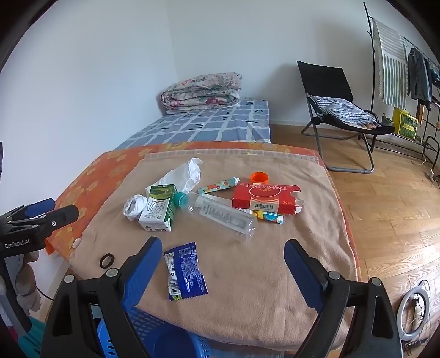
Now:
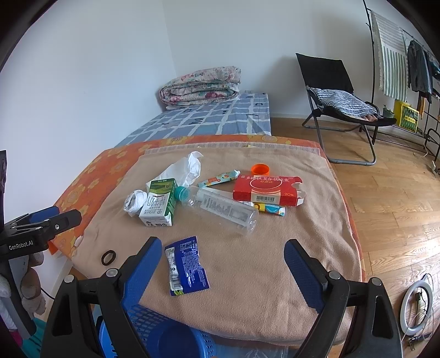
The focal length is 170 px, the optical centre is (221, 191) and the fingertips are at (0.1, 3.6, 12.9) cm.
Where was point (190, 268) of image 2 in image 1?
[188, 274]
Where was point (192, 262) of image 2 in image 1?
[190, 267]
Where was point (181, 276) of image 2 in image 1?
[180, 282]
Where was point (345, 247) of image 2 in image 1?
[341, 255]
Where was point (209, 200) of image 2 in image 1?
[208, 206]
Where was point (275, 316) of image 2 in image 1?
[272, 322]
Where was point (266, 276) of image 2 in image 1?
[264, 283]
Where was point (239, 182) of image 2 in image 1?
[238, 190]
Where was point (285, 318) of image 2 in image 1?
[282, 324]
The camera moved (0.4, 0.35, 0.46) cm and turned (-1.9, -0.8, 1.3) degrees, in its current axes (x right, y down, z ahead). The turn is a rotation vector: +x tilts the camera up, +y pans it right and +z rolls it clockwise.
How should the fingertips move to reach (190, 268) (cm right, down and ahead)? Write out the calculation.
In image 1: (188, 274)
Lens distortion: too large to triangulate
Depth ~ 25.6 cm
Right of the camera ~ -5.2 cm
Down from the camera ~ 12.7 cm
Offset = (right, down, depth) - fingertips = (-5.2, 12.7, 25.6) - (0.1, 3.6, 12.9) = (-5.3, 9.1, 12.7) cm
Is that point where the fingertips would close? no
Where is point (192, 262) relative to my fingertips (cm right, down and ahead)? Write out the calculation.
In image 1: (190, 267)
Lens distortion: small
With the camera's turn undone = (190, 267) rotated by (1.9, 0.8, -1.3) degrees = (195, 261)
Disparity in x = 195 - 192 = 3 px, too small to triangulate
Depth ~ 26.3 cm
Right of the camera ~ -5.0 cm
Down from the camera ~ 11.8 cm
Offset = (right, down, depth) - fingertips = (-5.0, 11.8, 26.3) - (0.1, 3.6, 12.9) = (-5.1, 8.2, 13.4) cm
Is that point where the fingertips would close? no
